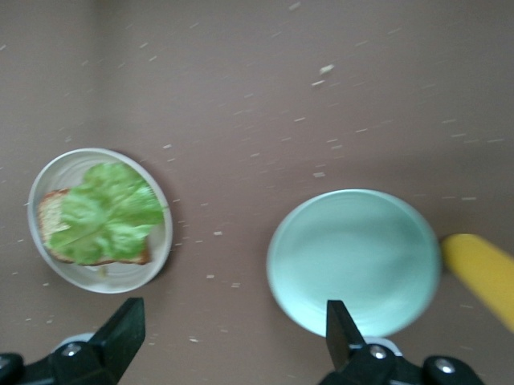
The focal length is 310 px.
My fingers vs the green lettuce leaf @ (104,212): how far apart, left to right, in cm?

19.0 centimetres left to line up with the green lettuce leaf @ (104,212).

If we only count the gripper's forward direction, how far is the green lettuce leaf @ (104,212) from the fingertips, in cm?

24.5 centimetres.

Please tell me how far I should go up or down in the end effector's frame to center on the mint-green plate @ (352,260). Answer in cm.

In the gripper's frame, the vertical correction needed to align with the mint-green plate @ (352,260) is 5.2 centimetres down.

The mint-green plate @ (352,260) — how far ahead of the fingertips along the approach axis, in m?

Close to 0.227 metres.

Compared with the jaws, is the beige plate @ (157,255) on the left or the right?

Going by the photo, left.

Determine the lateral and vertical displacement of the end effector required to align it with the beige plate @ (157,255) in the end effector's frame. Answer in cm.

Aligning the claw with the beige plate @ (157,255) in gripper coordinates takes 12.5 centimetres left and 5.3 centimetres down.

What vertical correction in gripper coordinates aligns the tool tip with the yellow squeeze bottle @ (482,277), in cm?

In the gripper's frame, the vertical correction needed to align with the yellow squeeze bottle @ (482,277) is 3.5 centimetres down.

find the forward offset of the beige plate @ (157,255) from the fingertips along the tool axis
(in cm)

25.3 centimetres.

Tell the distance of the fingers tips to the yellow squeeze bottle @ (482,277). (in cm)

Around 25.8 centimetres, I'd say.

